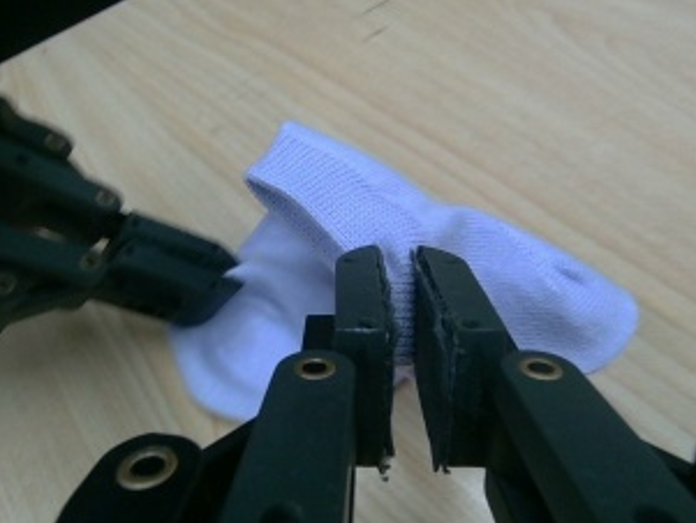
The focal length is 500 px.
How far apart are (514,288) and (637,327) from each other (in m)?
0.070

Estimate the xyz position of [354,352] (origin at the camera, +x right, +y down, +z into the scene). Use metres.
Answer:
(0.001, 0.014, 0.076)

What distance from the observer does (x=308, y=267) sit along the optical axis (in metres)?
0.168

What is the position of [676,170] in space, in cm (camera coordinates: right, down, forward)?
(12.2, -3.4, 18.3)

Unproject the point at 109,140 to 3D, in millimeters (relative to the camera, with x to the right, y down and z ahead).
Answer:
(-117, -60, 247)

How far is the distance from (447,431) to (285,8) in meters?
0.282

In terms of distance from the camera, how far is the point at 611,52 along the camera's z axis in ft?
0.740

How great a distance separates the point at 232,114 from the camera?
24.3 cm

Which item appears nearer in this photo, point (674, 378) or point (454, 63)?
point (674, 378)

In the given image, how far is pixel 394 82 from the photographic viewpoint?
23.8 centimetres

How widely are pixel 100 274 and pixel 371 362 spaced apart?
10.2 centimetres

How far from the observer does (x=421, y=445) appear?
14.2cm

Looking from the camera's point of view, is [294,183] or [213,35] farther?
[213,35]

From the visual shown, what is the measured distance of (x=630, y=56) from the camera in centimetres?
22.3

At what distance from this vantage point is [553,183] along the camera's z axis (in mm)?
189

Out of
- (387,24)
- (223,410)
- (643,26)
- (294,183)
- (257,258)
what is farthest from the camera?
(387,24)

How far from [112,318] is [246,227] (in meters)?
0.059

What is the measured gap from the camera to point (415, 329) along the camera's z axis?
9.8 cm

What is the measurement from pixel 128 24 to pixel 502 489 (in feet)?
1.119

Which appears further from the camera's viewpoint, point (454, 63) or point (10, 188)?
point (454, 63)

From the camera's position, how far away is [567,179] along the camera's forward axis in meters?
0.189

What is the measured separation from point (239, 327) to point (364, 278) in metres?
0.091

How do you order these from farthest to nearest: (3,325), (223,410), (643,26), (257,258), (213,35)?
(213,35) → (643,26) → (257,258) → (223,410) → (3,325)
